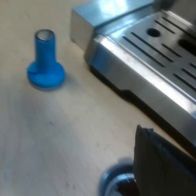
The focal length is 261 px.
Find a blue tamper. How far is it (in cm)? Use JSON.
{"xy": [46, 63], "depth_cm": 32.0}
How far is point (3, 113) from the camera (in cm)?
31.4
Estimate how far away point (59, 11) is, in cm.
46.2
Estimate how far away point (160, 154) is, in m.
0.090
